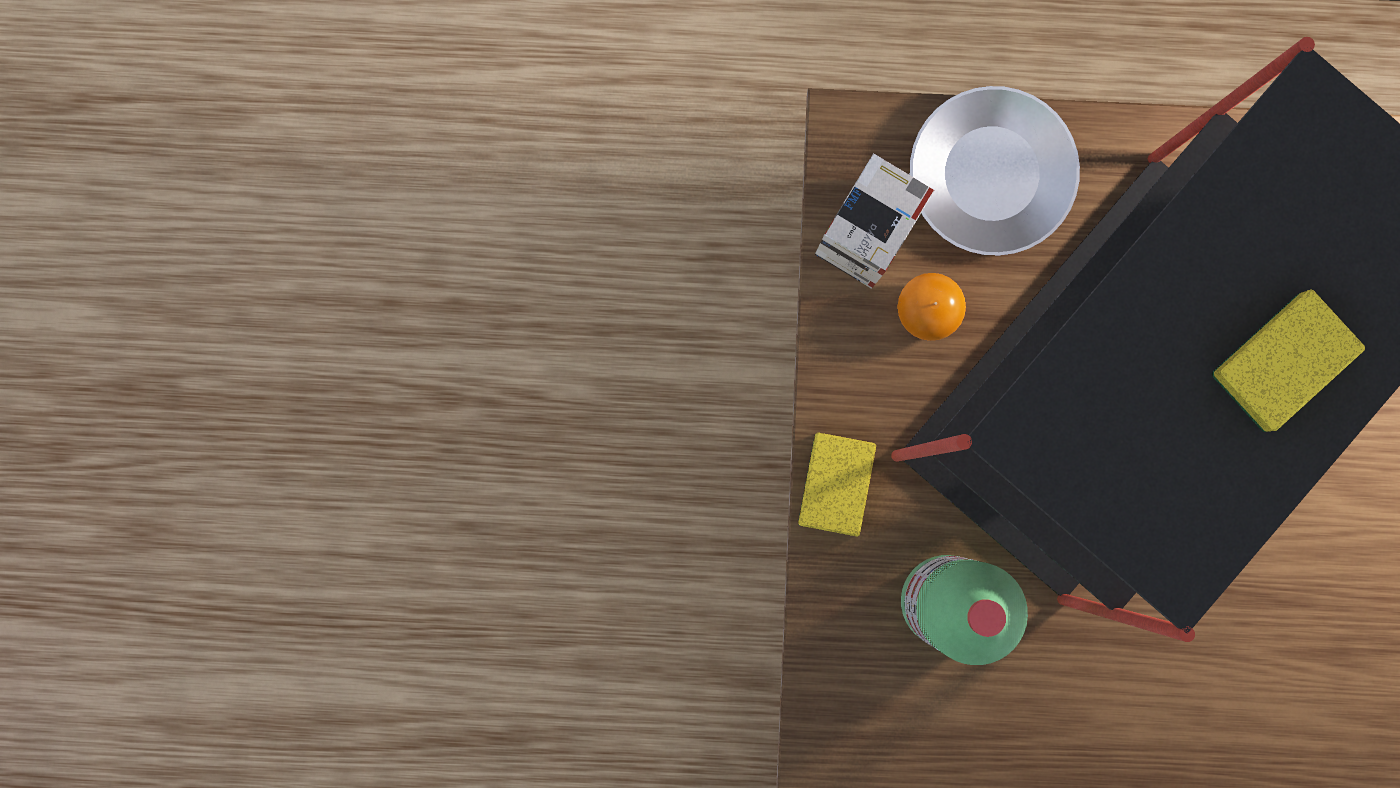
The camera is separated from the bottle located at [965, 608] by 1.9 m.
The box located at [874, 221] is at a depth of 2.0 m.
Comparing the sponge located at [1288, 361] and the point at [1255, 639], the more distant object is the point at [1255, 639].
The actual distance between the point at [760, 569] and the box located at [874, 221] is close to 0.9 m.
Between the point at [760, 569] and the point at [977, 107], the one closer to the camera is the point at [977, 107].
